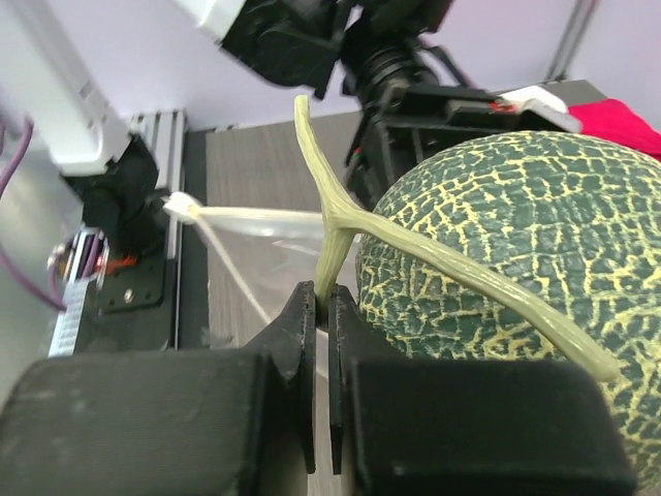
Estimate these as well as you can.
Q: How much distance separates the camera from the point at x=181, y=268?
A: about 19.7 in
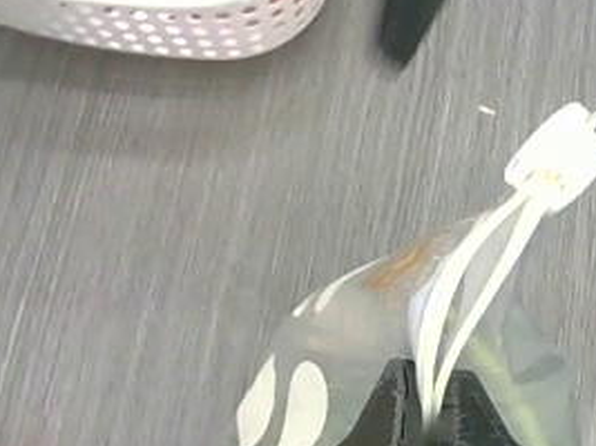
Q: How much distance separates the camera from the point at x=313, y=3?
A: about 16.5 in
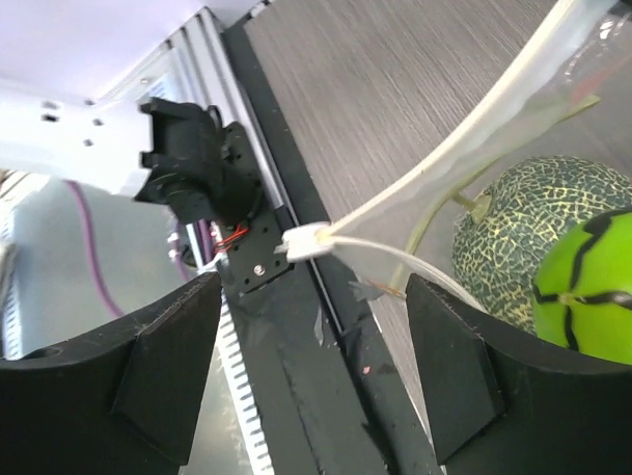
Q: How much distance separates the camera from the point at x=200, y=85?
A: about 21.1 in
